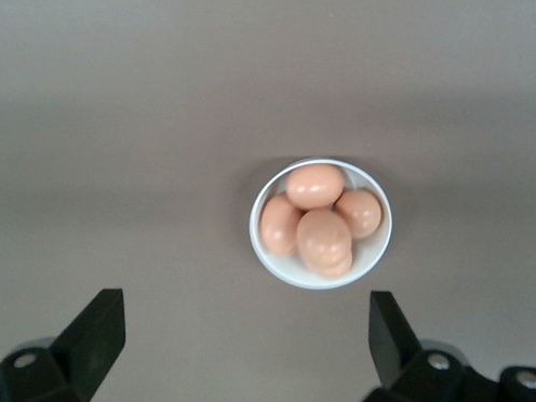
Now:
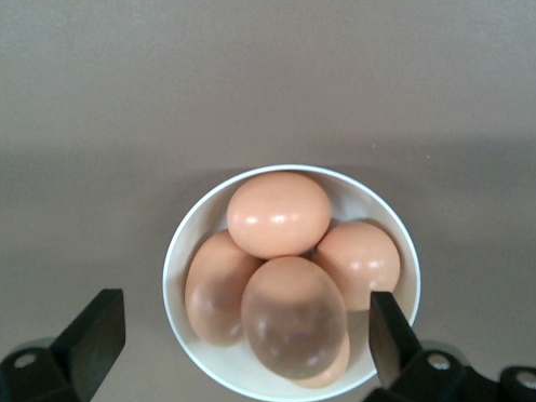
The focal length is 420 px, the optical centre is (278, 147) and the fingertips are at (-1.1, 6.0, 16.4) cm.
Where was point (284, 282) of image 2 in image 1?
[319, 221]
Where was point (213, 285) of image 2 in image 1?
[278, 223]
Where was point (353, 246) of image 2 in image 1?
[355, 204]
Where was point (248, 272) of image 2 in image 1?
[298, 217]
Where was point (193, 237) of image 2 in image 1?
[264, 197]
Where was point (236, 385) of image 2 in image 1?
[289, 275]
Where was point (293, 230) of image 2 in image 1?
[323, 194]
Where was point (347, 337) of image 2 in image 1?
[351, 252]
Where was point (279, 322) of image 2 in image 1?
[317, 241]
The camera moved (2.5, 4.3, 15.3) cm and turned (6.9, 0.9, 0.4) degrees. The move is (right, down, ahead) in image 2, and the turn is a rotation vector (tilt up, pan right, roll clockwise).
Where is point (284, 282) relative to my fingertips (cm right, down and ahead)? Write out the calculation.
Match in image 1: (319, 221)
Lens distortion: small
With the camera's turn undone = (319, 221) rotated by (-6.9, -0.9, -0.4) degrees = (314, 274)
Shift in x = 314 - 284 = 30 px
Pixels from centre = 314 - 278 = 36 px
Depth = (focal length * move right - pixels from centre * move ahead) / shift = (420 * 2.5 - 36 * 15.3) / 30 = (1050 - 550.8) / 30 = 499.2 / 30 = 16.6 cm
Right of the camera = (x - centre x) * depth / focal length = (284 - 278) * 16.6 / 420 = 0.2 cm
Down from the camera = (y - centre y) * depth / focal length = (282 - 147) * 16.6 / 420 = 5.3 cm
From the fingertips = (right, down, depth) - fingertips = (0.2, 5.3, 16.6) - (-1.1, 6.0, 16.4) = (1.3, -0.7, 0.2) cm
Between the fingers? yes
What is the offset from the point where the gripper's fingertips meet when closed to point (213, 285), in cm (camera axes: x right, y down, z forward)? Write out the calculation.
Match in image 1: (278, 223)
Lens distortion: small
With the camera's turn undone = (278, 223) rotated by (-6.9, -0.9, -0.4) degrees = (272, 277)
Shift in x = 272 - 213 = 59 px
Pixels from centre = 272 - 278 = -6 px
Depth = (focal length * move right - pixels from centre * move ahead) / shift = (420 * 2.5 - (-6) * 15.3) / 59 = (1050 - (-91.8)) / 59 = 1141.8 / 59 = 19.4 cm
Right of the camera = (x - centre x) * depth / focal length = (213 - 278) * 19.4 / 420 = -3.0 cm
Down from the camera = (y - centre y) * depth / focal length = (285 - 147) * 19.4 / 420 = 6.4 cm
From the fingertips = (right, down, depth) - fingertips = (-3.0, 6.4, 19.4) - (-1.1, 6.0, 16.4) = (-1.9, 0.4, 3.0) cm
Between the fingers? no
